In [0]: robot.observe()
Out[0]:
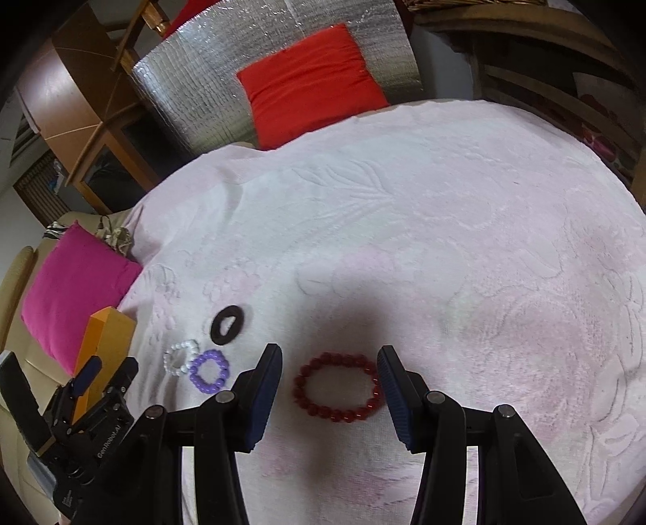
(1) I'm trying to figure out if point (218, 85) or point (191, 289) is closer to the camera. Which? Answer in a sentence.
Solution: For point (218, 85) versus point (191, 289), closer to the camera is point (191, 289).
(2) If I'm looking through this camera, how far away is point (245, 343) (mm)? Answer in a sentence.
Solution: By my estimate, point (245, 343) is 229 mm from the camera.
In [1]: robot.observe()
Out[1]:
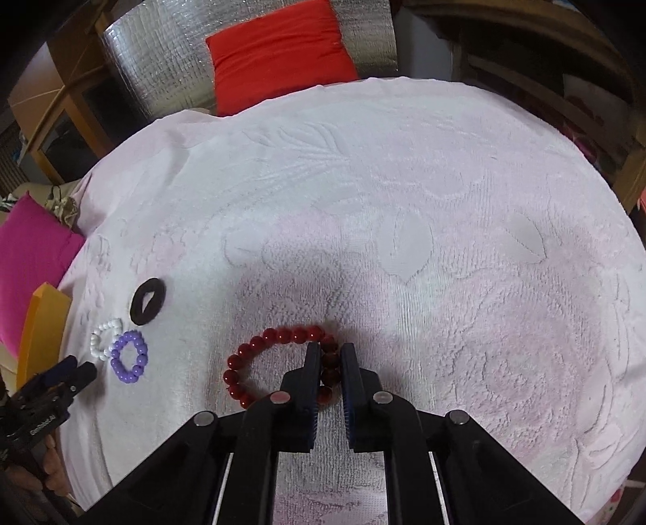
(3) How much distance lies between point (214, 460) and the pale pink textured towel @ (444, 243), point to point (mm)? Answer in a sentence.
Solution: The distance of point (214, 460) from the pale pink textured towel @ (444, 243) is about 172 mm.
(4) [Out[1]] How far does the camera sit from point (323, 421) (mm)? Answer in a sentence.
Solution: The range from the camera to point (323, 421) is 116 mm.
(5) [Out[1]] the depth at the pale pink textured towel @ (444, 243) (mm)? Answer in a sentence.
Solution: The pale pink textured towel @ (444, 243) is at a depth of 154 mm.
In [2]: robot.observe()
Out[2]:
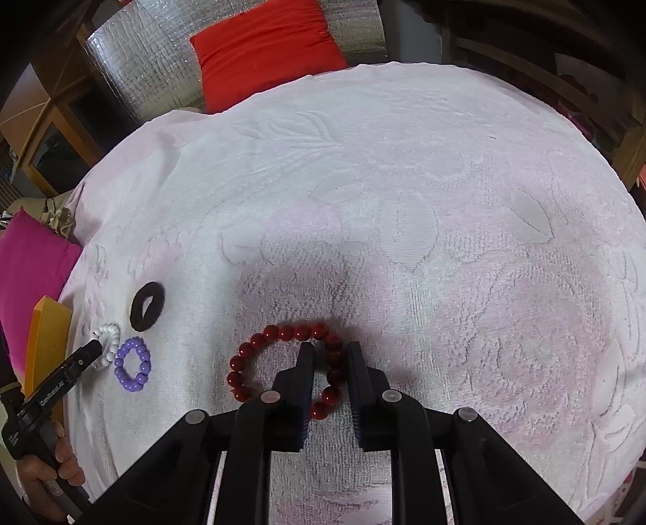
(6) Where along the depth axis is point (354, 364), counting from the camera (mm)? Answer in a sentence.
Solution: Measured from the camera, point (354, 364) is 101 mm away.
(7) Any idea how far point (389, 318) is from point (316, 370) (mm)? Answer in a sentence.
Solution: The distance from point (389, 318) to point (316, 370) is 47 mm.
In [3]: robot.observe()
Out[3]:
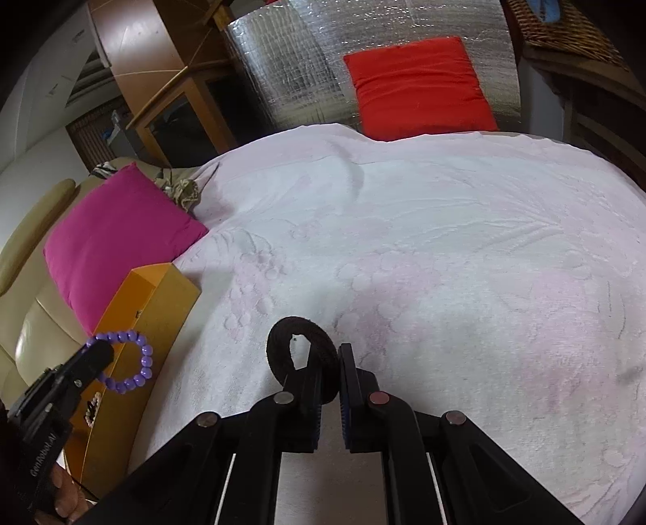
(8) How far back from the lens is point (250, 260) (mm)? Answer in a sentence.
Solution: The camera is separated from point (250, 260) by 314 mm.
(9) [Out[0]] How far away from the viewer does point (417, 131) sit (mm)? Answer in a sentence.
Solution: Looking through the camera, point (417, 131) is about 338 mm away.
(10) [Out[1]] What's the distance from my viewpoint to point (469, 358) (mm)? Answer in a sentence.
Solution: By my estimate, point (469, 358) is 116 mm from the camera.
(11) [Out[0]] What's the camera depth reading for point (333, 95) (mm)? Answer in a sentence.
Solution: Relative to the camera, point (333, 95) sits at a depth of 552 mm.
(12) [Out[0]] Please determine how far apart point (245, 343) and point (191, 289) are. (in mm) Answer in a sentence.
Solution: The distance from point (245, 343) to point (191, 289) is 159 mm.
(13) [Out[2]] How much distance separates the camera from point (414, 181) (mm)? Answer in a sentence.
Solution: The distance from the camera to point (414, 181) is 167 mm.
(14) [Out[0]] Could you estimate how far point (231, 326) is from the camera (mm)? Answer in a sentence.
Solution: Along the camera's viewing axis, point (231, 326) is 246 mm out.
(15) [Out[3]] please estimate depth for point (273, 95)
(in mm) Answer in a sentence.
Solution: In camera coordinates, point (273, 95) has a depth of 749 mm.
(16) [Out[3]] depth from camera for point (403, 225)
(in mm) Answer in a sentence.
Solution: Relative to the camera, point (403, 225) sits at a depth of 261 mm.
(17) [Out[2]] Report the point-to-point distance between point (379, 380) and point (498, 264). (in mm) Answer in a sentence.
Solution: A straight line from point (379, 380) to point (498, 264) would be 105 mm long.
